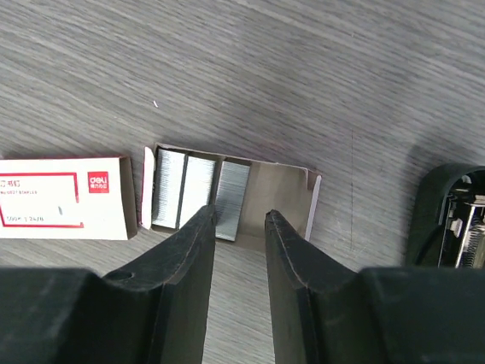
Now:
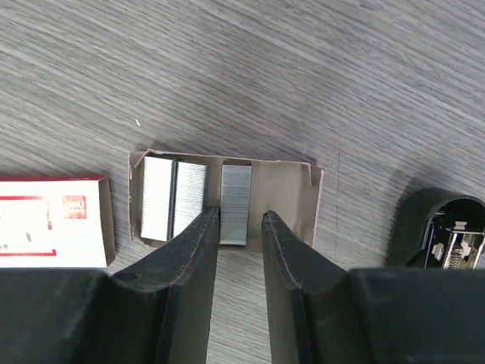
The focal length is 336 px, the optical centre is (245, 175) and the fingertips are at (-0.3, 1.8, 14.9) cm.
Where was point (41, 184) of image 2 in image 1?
[70, 161]
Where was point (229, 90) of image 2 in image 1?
[239, 69]
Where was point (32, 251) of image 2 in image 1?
[63, 223]
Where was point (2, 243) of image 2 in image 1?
[38, 216]
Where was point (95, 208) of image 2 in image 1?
[116, 183]
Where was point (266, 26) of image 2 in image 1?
[274, 4]
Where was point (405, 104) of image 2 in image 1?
[421, 76]
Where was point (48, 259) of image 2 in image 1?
[76, 231]
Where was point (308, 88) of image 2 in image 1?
[318, 63]
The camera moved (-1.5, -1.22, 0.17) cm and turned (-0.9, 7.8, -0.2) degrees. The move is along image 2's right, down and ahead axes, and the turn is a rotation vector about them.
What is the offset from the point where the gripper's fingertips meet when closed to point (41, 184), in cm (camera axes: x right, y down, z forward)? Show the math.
Match in image 1: (70, 161)
Lens distortion: small
With the camera's turn undone = (70, 161) rotated by (0.9, -7.8, 0.2) degrees = (7, 154)
Parallax in x = 7 - 41 = -34 px
Pixels from centre = 7 - 245 = -238 px
Depth = (focal length * move right - pixels from centre * move ahead) / parallax = (336 * (-1.5) - (-238) * 0.17) / (-34) = (-504 - (-40.46)) / (-34) = -463.54 / (-34) = 13.6 cm
Right of the camera: about -8.4 cm
Down from the camera: about 0.3 cm
From the fingertips = (right, down, depth) - fingertips = (-8.4, 0.3, 13.6) - (-0.3, 1.8, 14.9) = (-8.1, -1.5, -1.3) cm
Between the fingers? no
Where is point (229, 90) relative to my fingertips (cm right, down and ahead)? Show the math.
Match in image 1: (239, 69)
Lens distortion: small
With the camera's turn undone = (239, 69) rotated by (0.9, -7.8, 0.2) degrees = (193, 62)
Parallax in x = 193 - 229 = -36 px
Pixels from centre = 193 - 245 = -52 px
Depth = (focal length * move right - pixels from centre * move ahead) / parallax = (336 * (-1.5) - (-52) * 0.17) / (-36) = (-504 - (-8.84)) / (-36) = -495.16 / (-36) = 13.8 cm
Right of the camera = (x - centre x) * depth / focal length = (229 - 245) * 13.8 / 336 = -0.7 cm
Down from the camera = (y - centre y) * depth / focal length = (90 - 175) * 13.8 / 336 = -3.5 cm
From the fingertips = (right, down, depth) - fingertips = (-0.7, -3.5, 13.8) - (-0.3, 1.8, 14.9) = (-0.4, -5.3, -1.1) cm
Between the fingers? no
